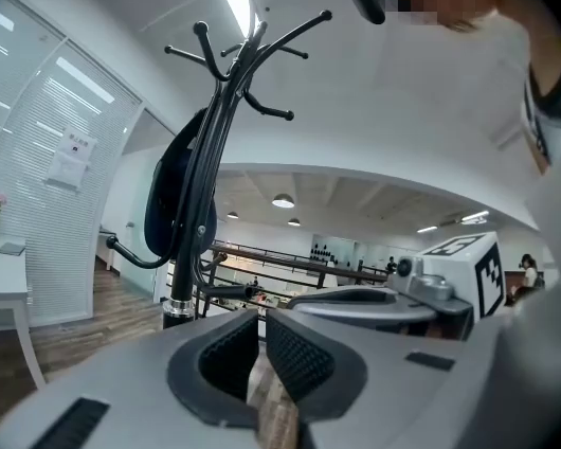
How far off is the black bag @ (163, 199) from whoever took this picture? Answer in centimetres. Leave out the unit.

21.3

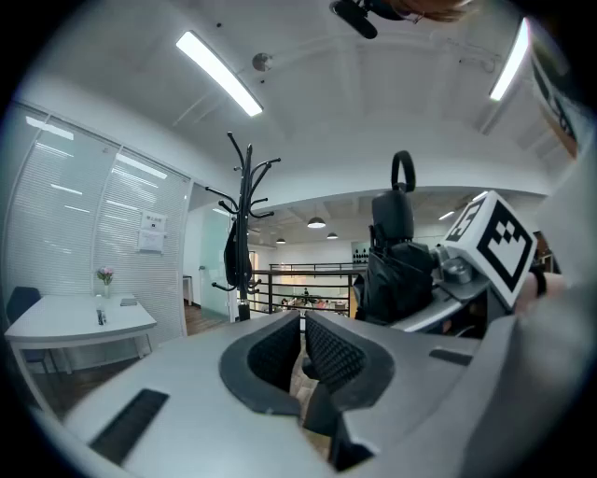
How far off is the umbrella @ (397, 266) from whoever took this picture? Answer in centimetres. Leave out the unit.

11.1

